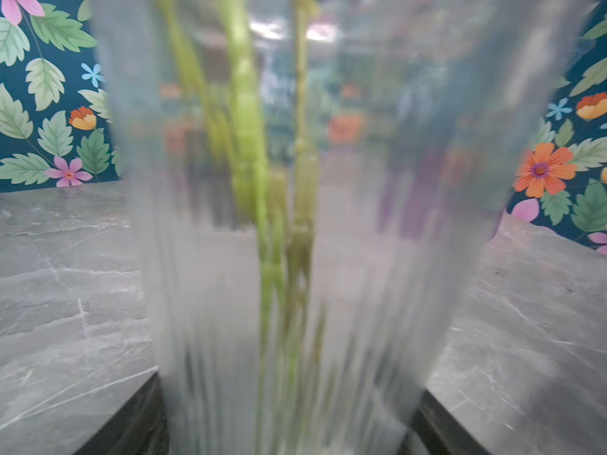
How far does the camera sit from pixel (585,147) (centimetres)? 44.2
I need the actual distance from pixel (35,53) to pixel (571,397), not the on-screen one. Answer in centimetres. 71.3
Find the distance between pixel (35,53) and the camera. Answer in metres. 0.348
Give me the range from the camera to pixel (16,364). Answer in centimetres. 16.7
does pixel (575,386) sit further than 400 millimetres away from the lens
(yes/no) no
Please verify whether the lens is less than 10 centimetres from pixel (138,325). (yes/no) no
